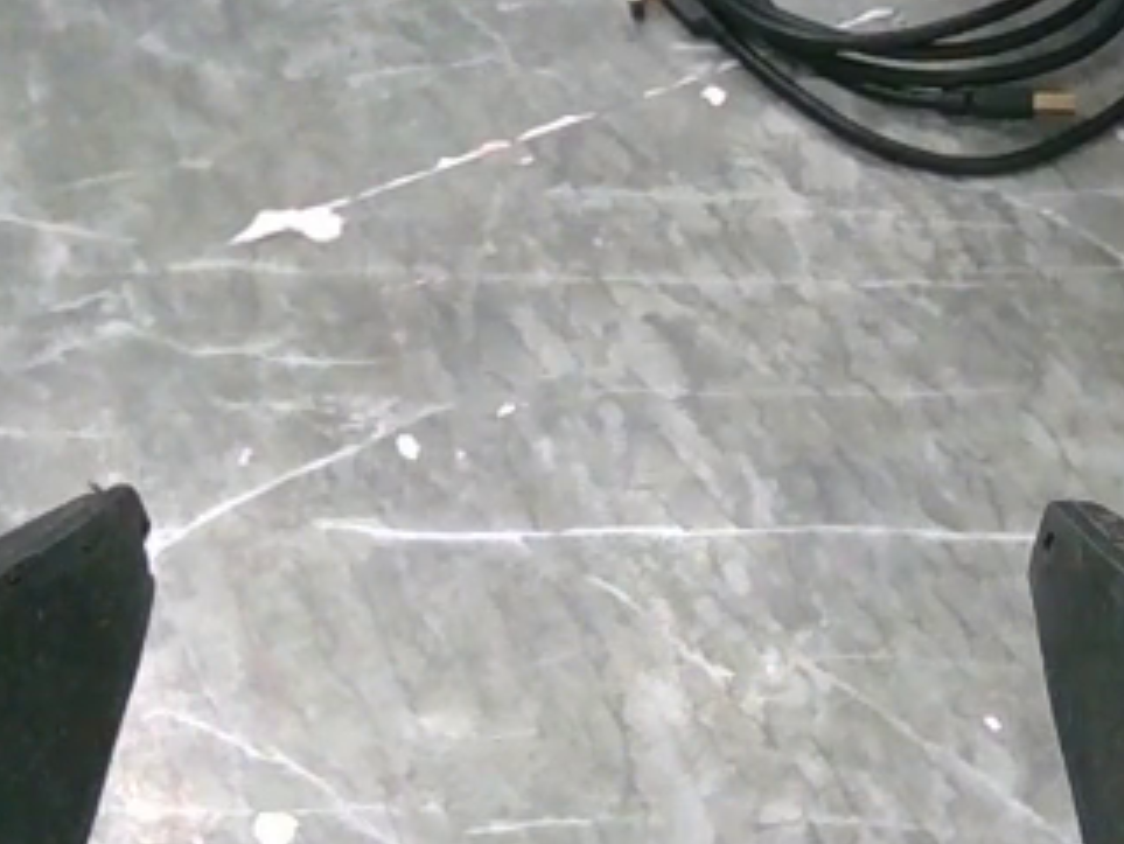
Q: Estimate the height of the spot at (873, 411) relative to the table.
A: It's 0.0 inches up.
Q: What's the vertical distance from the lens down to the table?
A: The camera is at 15.3 inches.
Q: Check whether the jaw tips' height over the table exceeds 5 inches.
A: yep
